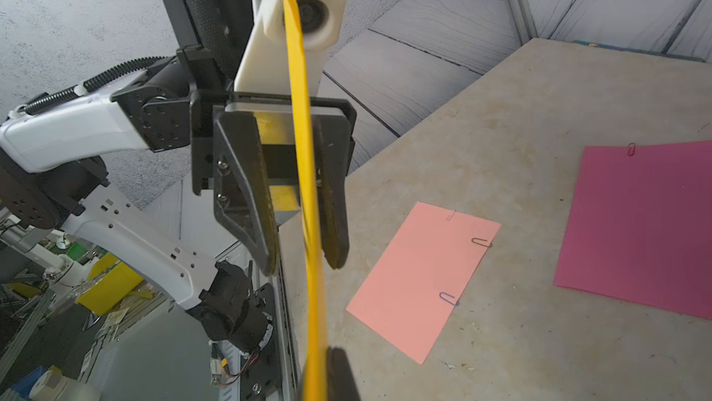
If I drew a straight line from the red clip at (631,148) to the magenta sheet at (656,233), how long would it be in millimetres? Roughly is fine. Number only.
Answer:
122
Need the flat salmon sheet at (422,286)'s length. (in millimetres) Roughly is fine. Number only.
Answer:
198
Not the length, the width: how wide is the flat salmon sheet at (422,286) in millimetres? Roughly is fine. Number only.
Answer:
132
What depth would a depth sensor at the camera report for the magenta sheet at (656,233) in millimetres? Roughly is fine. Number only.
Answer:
357
